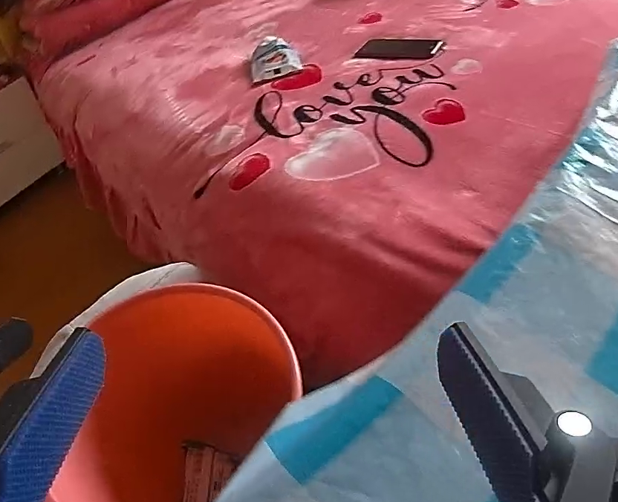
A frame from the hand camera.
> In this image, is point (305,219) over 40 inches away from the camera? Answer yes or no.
no
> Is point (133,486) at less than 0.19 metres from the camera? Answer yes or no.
no
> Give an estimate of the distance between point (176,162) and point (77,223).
~985 millimetres
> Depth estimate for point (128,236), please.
Its depth is about 936 millimetres.
